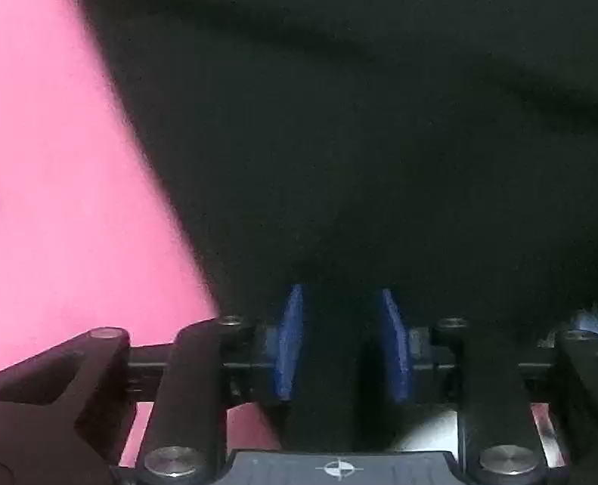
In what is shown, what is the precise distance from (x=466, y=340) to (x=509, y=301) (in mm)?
91

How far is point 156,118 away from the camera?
204 mm

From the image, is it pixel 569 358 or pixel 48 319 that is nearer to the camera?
pixel 569 358

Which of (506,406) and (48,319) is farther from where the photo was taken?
(48,319)

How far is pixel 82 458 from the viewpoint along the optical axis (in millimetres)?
64

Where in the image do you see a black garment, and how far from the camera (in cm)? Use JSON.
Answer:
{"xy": [415, 60], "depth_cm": 22.0}

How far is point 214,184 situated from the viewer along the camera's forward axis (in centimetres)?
19.5

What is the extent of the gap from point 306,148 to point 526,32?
0.127 meters

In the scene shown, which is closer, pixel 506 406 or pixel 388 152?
pixel 506 406

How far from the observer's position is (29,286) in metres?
0.175

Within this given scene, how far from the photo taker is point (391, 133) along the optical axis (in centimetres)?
20.5

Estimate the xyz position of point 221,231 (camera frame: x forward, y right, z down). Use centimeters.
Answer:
(18.8, -2.6, -0.3)

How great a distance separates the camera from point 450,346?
0.108m

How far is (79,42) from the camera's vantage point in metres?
0.221

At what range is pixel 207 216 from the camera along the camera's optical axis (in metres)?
0.190

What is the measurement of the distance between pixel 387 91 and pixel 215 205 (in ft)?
0.263

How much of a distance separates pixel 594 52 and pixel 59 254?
251 mm

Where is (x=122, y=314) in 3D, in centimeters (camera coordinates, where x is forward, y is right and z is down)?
(17.5, -5.6, 2.4)
